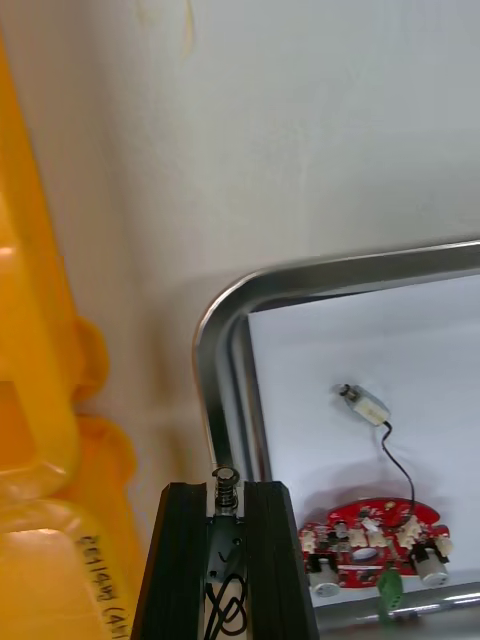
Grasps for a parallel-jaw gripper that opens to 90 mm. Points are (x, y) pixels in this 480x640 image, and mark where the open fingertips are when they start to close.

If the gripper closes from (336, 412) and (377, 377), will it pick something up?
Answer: Yes

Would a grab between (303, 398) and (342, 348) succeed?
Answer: No

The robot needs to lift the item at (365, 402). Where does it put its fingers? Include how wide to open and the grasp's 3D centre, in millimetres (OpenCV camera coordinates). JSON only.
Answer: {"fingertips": [[340, 421], [381, 374]], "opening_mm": 33, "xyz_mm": [68, 46, 205]}

